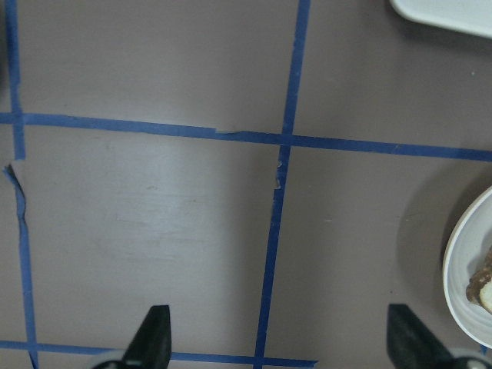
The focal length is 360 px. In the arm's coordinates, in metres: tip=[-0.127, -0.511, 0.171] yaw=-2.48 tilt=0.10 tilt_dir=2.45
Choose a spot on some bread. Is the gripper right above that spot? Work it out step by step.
Bread: at (479, 290)
Going straight down, the gripper lands at: (257, 205)
Gap right in the picture ≈ 0.212 m
Gap up in the picture ≈ -0.086 m
Picture right, in the arm's axes = (cos(yaw), sin(yaw)) = (cos(-2.48), sin(-2.48)) = (-0.789, -0.614)
Picture up, in the arm's axes = (-sin(yaw), cos(yaw)) = (0.614, -0.789)
Move = gap right * picture right + gap up * picture up = 0.212 * (-0.789, -0.614) + (-0.086) * (0.614, -0.789) = (-0.220, -0.062) m
Goal = tip + move = (-0.127, -0.511) + (-0.220, -0.062) = (-0.347, -0.573) m
Distance to move = sqrt((-0.220)^2 + (-0.062)^2) = 0.229 m
Lined up (within 0.02 m)? 0.229 >= 0.02, so no
